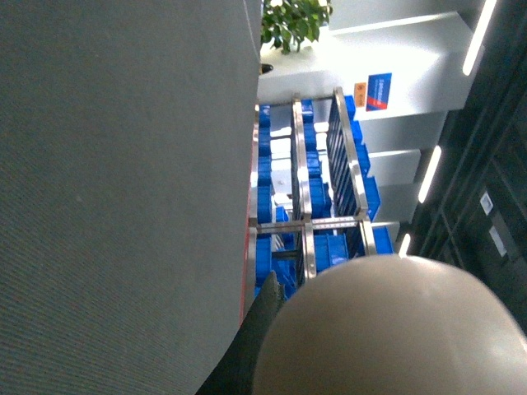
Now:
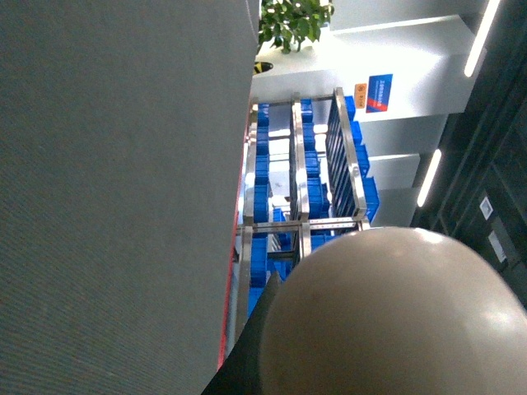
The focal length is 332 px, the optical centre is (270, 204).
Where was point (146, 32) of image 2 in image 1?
[176, 97]
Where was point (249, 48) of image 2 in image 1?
[253, 69]
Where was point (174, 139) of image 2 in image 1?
[199, 180]
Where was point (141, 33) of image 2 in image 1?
[173, 99]
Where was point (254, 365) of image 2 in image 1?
on the gripper
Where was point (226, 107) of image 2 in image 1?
[236, 133]
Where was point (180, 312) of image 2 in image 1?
[208, 326]
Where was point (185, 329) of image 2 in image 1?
[212, 340]
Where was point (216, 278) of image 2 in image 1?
[232, 292]
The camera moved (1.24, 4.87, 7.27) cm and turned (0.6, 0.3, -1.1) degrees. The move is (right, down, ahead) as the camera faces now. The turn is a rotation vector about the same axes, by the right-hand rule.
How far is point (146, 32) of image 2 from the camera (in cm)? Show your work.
Same point in image 1: (176, 97)
Lens distortion: small
Corrected for the turn = (176, 97) rotated by (-0.6, -0.3, 1.1) degrees = (176, 99)
Parallax in y = 99 - 32 = 67 px
Pixels from centre = 99 - 204 = -105 px
Depth = (focal length * move down - pixels from centre * move ahead) / parallax = (332 * 4.87 - (-105) * 7.27) / 67 = (1616.84 - (-763.35)) / 67 = 2380.19 / 67 = 35.5 cm
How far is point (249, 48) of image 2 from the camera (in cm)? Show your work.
Same point in image 1: (253, 69)
Lens distortion: small
Corrected for the turn = (253, 69) rotated by (-0.6, -0.3, 1.1) degrees = (254, 73)
Parallax in y = 73 - 48 = 25 px
Pixels from centre = 73 - 204 = -131 px
Depth = (focal length * move down - pixels from centre * move ahead) / parallax = (332 * 4.87 - (-131) * 7.27) / 25 = (1616.84 - (-952.37)) / 25 = 2569.21 / 25 = 102.8 cm
